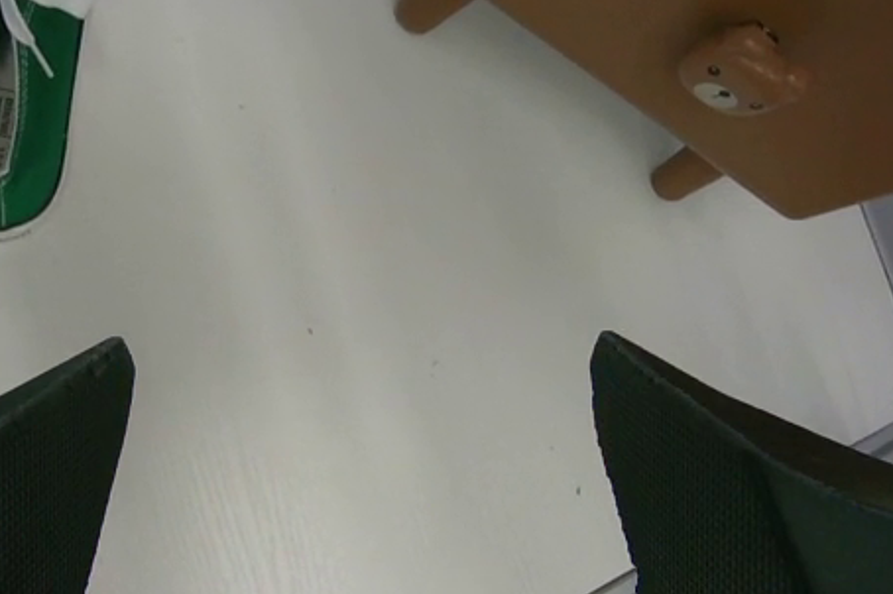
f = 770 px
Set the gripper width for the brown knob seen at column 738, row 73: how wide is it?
about 0.042m
